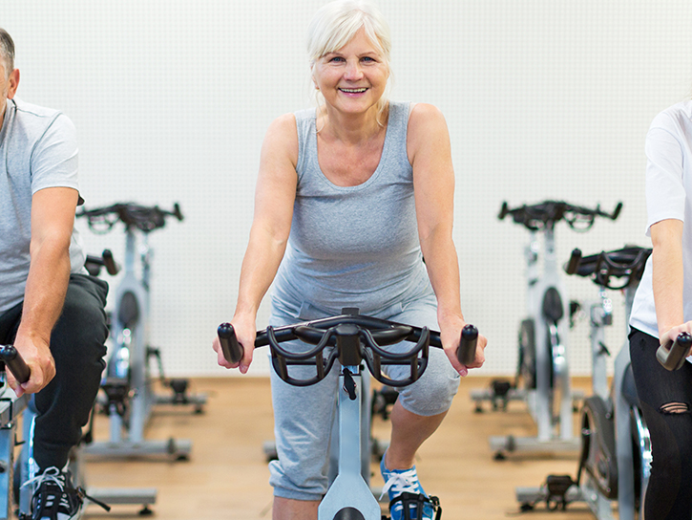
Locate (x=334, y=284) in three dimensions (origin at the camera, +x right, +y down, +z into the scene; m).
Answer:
(-0.03, 0.05, 2.11)

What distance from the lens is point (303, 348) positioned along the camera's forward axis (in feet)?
7.00

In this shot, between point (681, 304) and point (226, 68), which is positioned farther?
point (226, 68)

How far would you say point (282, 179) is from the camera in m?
2.02

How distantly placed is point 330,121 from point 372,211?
211 mm

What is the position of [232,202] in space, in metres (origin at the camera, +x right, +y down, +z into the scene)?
(-0.62, -0.31, 5.19)

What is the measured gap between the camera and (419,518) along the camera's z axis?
6.57 ft

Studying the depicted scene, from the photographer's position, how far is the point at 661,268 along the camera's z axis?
6.39ft

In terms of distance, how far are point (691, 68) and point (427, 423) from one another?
369 cm

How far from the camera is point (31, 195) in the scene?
2.14 meters

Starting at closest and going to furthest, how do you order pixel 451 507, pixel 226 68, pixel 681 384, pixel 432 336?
1. pixel 432 336
2. pixel 681 384
3. pixel 451 507
4. pixel 226 68

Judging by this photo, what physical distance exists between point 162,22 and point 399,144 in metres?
3.37

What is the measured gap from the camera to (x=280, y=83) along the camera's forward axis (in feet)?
16.9

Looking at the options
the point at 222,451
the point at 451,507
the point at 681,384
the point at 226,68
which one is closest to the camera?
the point at 681,384

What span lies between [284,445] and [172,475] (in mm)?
1934

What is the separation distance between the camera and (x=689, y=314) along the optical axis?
2.07m

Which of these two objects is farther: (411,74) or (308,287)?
(411,74)

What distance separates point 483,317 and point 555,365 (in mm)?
1352

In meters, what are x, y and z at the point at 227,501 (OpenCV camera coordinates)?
(-0.44, 0.90, 3.53)

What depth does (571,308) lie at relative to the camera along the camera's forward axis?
4.00 meters

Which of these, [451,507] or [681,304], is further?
[451,507]

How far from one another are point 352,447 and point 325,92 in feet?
2.35

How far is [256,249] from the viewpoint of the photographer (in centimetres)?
195
